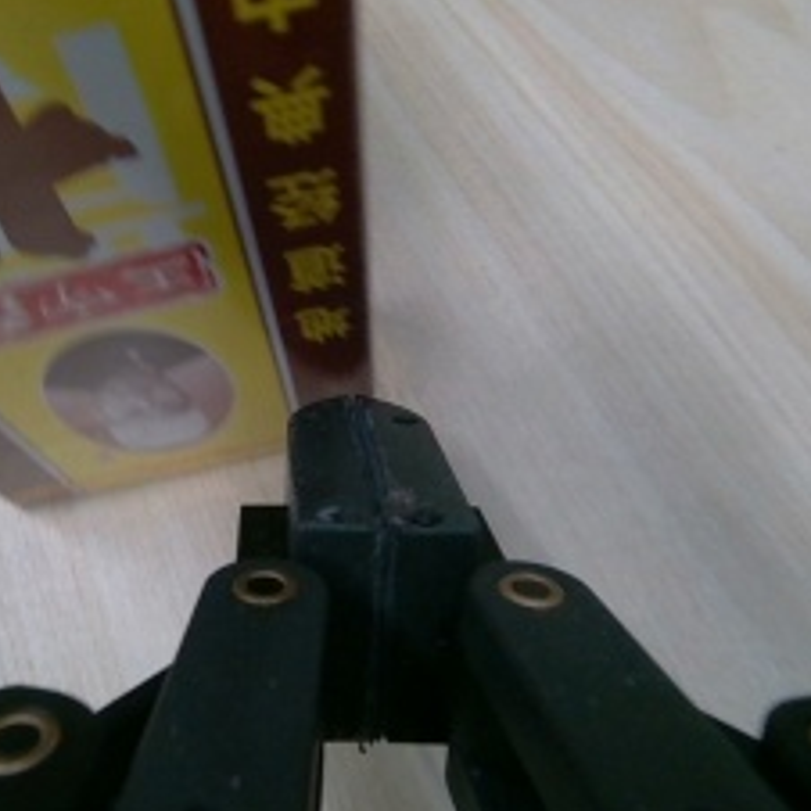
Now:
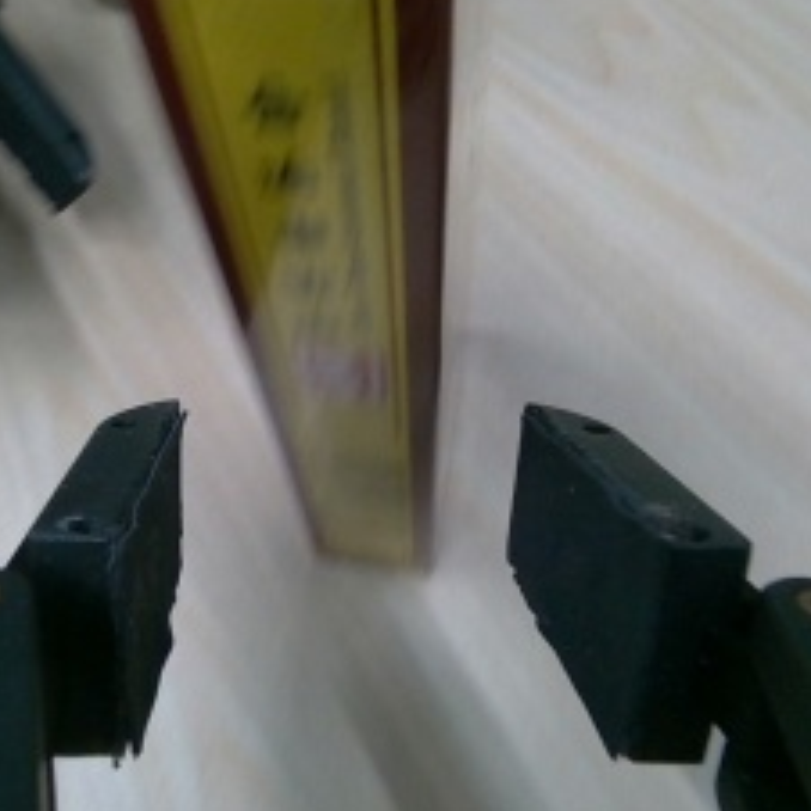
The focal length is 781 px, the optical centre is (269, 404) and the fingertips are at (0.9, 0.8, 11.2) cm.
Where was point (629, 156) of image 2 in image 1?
[605, 82]
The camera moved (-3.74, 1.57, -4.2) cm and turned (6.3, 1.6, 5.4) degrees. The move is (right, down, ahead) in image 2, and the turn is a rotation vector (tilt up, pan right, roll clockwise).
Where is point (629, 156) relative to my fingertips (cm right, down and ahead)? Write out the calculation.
In image 1: (605, 82)
Lens distortion: small
With the camera's turn undone = (605, 82) rotated by (-6.3, -1.6, -5.4) degrees = (541, 154)
Disparity in x = 541 - 629 = -88 px
Pixels from centre = 541 - 269 = 272 px
Depth = (focal length * move right - pixels from centre * move ahead) / disparity = (781 * (-3.74) - 272 * (-4.2)) / (-88) = (-2920.94 - (-1142.4)) / (-88) = -1778.54 / (-88) = 20.2 cm
Right of the camera = (x - centre x) * depth / focal length = (629 - 269) * 20.2 / 781 = 9.3 cm
Down from the camera = (y - centre y) * depth / focal length = (156 - 404) * 20.2 / 781 = -6.4 cm
From the fingertips = (right, down, depth) - fingertips = (9.3, -6.4, 20.2) - (0.9, 0.8, 11.2) = (8.4, -7.2, 9.0) cm
Between the fingers? no
